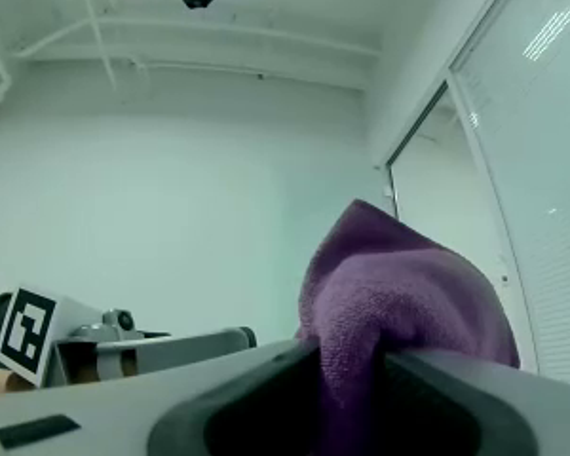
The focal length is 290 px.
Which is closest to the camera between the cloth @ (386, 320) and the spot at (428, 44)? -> cloth @ (386, 320)
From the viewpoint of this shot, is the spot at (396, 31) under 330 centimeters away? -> yes
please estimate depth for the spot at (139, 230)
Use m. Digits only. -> 1.950
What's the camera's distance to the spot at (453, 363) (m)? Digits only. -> 0.075
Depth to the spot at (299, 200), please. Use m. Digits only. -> 2.046
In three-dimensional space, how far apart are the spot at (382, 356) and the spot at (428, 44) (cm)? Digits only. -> 200.1
